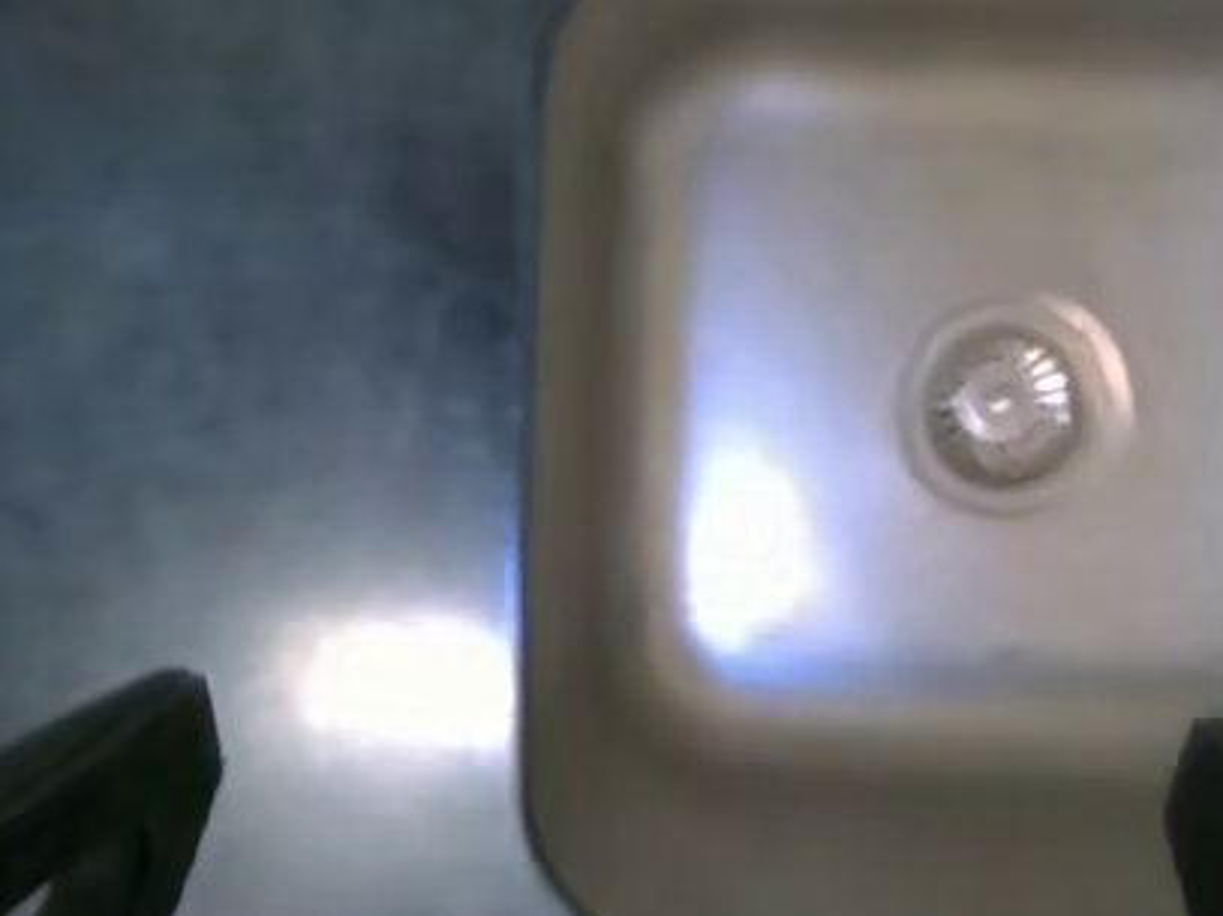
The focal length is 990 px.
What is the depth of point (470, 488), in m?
0.340
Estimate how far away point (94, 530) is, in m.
0.345
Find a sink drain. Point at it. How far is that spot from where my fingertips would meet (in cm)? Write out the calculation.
Where the fingertips would meet: pixel (695, 705), depth ≈ 9.9 cm
Sink drain: pixel (1014, 397), depth ≈ 33.5 cm
Ahead = object depth - fingertip depth = 33.5 - 9.9 = 23.6 cm
Right of the fingertips ≈ 10.9 cm
Down from the fingertips ≈ -3.2 cm
Total distance = √(ahead² + right² + down²) = √(23.6² + 10.9² + (-3.2)²) = 26.2 cm
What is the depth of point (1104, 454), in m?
0.335
